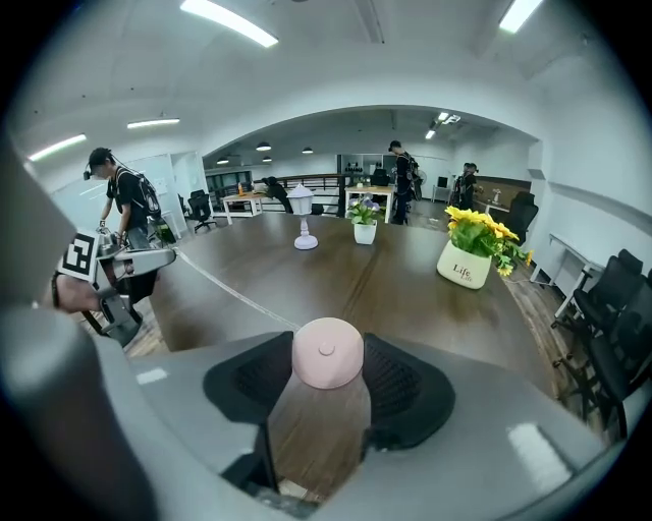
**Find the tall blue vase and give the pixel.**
not in frame

